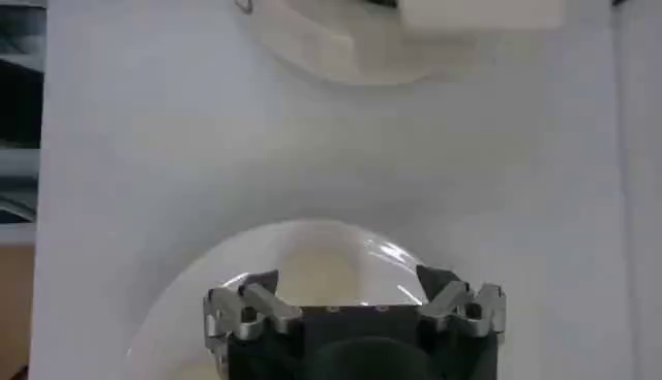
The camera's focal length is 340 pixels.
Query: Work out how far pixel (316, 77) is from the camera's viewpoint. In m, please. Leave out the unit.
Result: 0.336
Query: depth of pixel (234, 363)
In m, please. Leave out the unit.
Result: 0.114
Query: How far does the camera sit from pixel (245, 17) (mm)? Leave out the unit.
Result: 331
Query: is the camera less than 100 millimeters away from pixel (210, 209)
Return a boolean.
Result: False
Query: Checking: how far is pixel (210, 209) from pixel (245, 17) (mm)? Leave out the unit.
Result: 192
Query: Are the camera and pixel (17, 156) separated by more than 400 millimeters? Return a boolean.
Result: True
